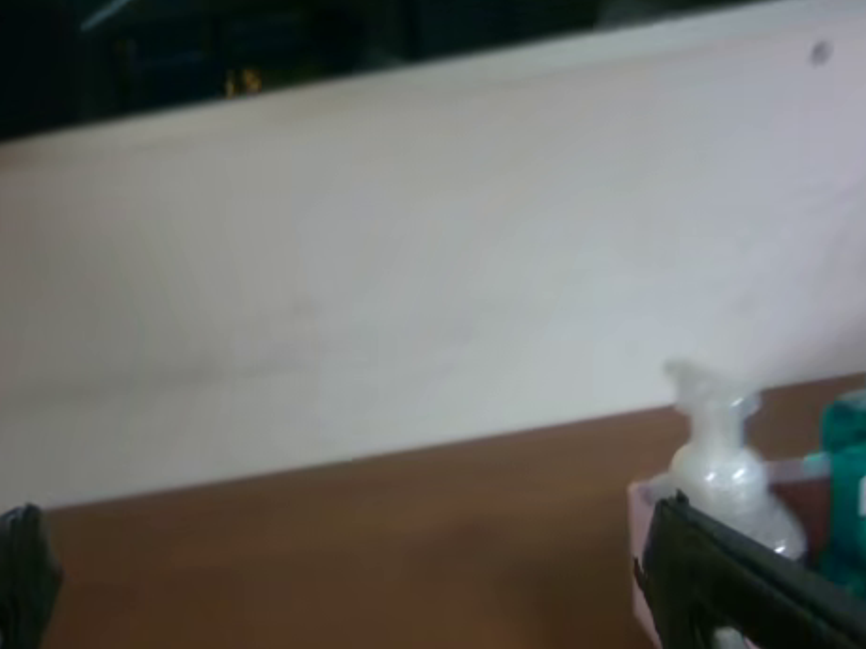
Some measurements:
Tell me the along-axis distance from the gripper's tips to the shallow white-walled box at column 797, row 474.
~21 centimeters
Tell me the sideways offset of the shallow white-walled box at column 797, row 474 relative to the end effector.
26 centimeters to the right
